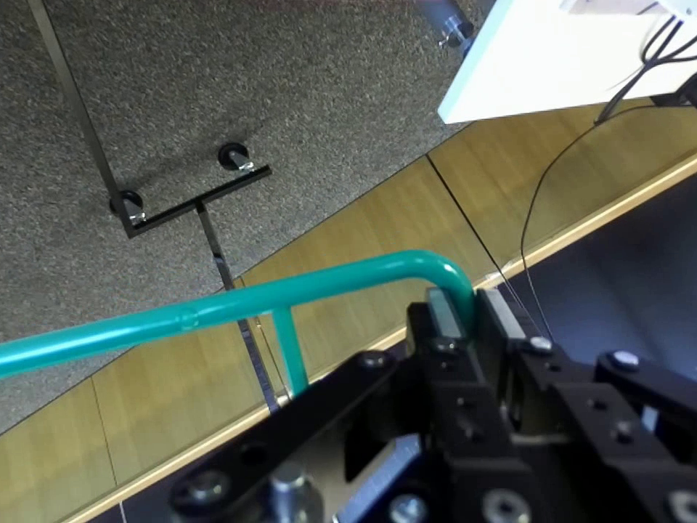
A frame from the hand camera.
From the look of it, the surface at (504, 184) is 2.0 m from the camera.
The range from the camera to the surface at (650, 286) is 1.8 m.
The surface at (190, 107) is at a depth of 1.4 m.
